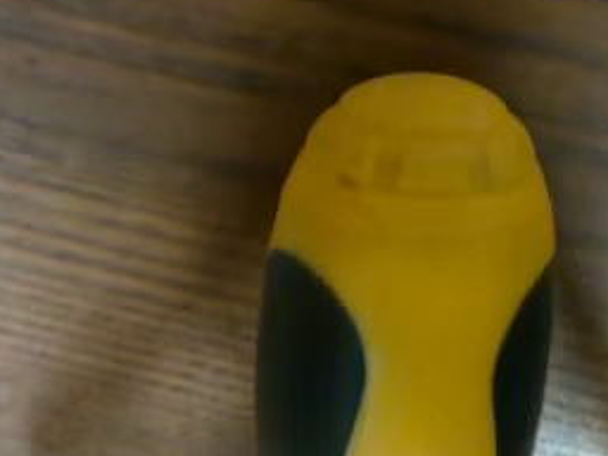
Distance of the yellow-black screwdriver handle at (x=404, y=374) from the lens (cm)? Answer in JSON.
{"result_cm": 6.7}
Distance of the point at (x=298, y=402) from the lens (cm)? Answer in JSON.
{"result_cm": 7.2}
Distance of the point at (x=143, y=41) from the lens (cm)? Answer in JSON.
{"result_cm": 8.9}
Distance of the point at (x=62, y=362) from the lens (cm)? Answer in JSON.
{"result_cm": 10.1}
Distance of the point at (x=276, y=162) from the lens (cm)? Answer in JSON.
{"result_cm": 9.2}
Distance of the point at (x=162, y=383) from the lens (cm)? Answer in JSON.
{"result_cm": 10.1}
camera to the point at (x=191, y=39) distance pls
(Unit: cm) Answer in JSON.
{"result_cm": 8.8}
